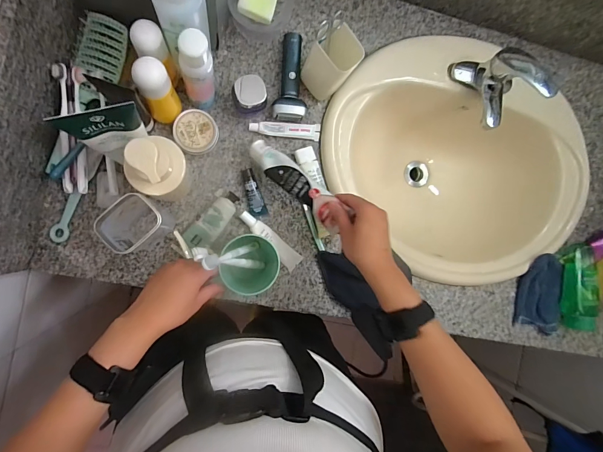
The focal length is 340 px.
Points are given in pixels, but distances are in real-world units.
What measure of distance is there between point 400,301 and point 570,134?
53.6 cm

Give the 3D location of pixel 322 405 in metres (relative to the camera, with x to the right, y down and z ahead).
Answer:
(0.022, 0.193, 0.371)

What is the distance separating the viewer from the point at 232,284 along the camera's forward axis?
0.521 m

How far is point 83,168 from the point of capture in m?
0.490

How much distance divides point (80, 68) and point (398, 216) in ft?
2.188

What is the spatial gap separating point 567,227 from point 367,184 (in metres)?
0.388

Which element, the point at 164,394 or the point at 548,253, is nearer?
the point at 164,394

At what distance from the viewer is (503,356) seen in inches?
42.42

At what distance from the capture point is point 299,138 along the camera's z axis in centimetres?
60.0

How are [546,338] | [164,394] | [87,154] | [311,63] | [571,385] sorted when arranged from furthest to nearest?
1. [571,385]
2. [546,338]
3. [311,63]
4. [87,154]
5. [164,394]

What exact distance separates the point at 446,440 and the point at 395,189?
52.5 cm

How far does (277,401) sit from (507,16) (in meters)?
0.736

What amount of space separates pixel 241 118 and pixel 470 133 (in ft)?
1.539

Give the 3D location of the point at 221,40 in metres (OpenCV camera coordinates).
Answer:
(-0.136, -0.313, 0.570)

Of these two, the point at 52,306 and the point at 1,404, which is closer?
the point at 1,404

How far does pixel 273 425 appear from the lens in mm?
328

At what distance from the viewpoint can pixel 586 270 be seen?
66.4cm

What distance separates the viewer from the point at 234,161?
57.7cm

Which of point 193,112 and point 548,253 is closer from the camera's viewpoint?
point 193,112

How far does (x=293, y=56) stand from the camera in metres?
0.574

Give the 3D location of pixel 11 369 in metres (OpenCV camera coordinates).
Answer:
(-0.477, 0.236, 0.533)

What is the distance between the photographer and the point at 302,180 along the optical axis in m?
0.522

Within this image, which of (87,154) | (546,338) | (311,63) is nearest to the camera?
(87,154)
